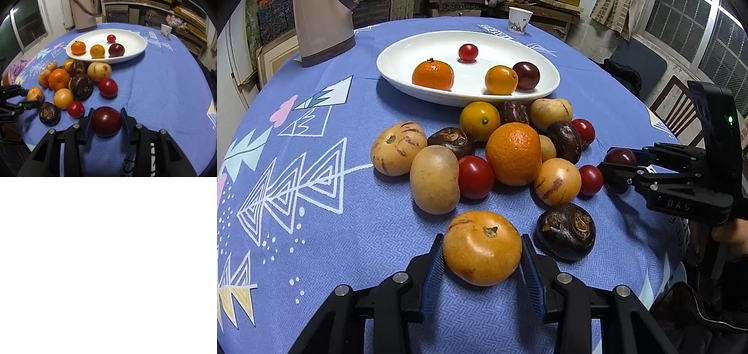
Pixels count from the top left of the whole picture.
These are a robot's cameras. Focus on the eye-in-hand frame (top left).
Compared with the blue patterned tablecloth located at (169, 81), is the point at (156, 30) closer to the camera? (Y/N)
N

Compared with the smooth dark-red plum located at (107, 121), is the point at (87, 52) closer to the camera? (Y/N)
N

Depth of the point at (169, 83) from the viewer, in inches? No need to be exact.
6

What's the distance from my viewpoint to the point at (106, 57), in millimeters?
204

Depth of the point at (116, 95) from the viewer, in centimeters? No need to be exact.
15

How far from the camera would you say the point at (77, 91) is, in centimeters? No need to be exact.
13

